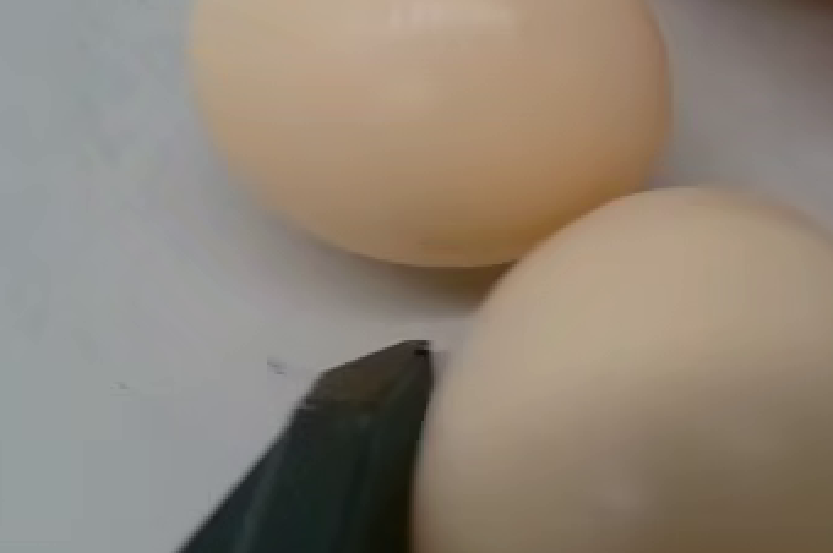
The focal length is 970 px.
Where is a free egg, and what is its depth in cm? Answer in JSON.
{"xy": [425, 64], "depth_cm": 8.4}
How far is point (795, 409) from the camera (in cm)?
7.0
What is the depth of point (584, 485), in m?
0.068
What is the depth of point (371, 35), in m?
0.085
